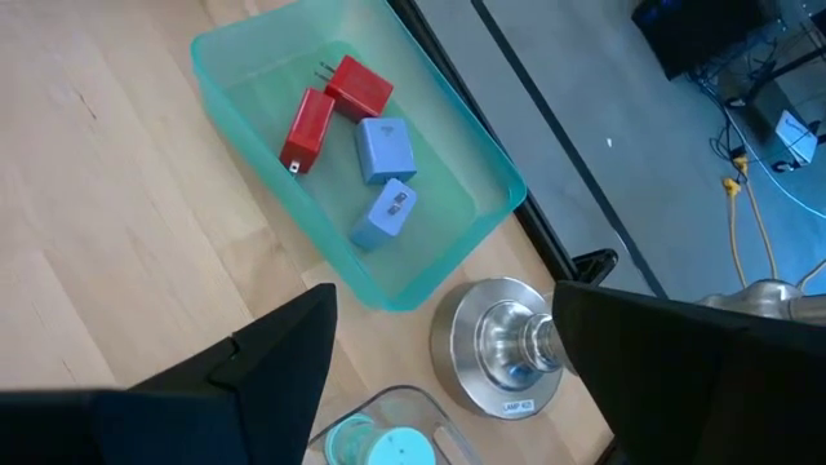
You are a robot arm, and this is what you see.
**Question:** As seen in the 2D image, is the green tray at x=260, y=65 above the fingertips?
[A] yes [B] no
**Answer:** [A]

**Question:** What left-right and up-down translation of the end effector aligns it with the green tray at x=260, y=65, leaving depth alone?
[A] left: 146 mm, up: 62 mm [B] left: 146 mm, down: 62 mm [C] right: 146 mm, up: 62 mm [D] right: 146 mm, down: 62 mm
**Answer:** [A]

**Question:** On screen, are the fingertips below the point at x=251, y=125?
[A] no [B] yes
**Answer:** [B]

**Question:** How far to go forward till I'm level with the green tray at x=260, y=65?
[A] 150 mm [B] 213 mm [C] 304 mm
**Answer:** [C]

